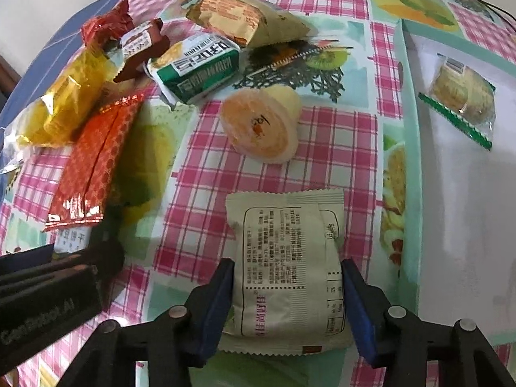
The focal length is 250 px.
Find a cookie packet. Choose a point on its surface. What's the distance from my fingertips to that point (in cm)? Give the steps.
Where the fingertips would meet: at (286, 267), depth ≈ 12.9 cm
Cookie packet: at (287, 309), depth ≈ 10.0 cm
Ahead = object depth − fingertip depth = 10.0 − 12.9 = -2.9 cm
Right of the fingertips ≈ 0.0 cm
Down from the fingertips ≈ 1.1 cm
Distance = √(ahead² + right² + down²) = √((-2.9)² + 0.0² + 1.1²) = 3.1 cm
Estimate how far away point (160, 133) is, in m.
0.159
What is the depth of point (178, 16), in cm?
20.9
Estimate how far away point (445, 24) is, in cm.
18.3
